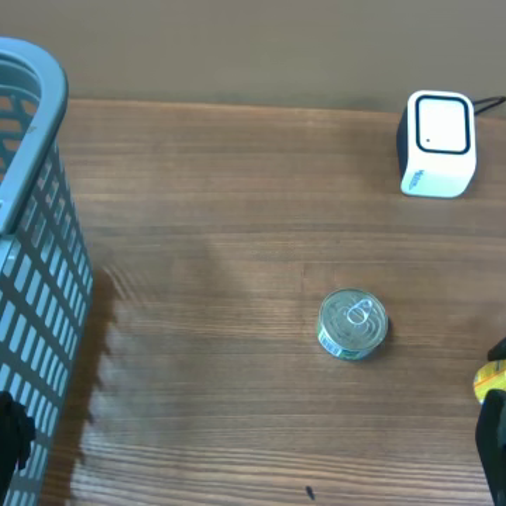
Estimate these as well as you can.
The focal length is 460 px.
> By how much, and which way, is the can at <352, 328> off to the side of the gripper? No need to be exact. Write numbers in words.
Eleven centimetres to the right.
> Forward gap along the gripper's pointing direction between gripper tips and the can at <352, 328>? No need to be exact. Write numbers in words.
Thirty-four centimetres.
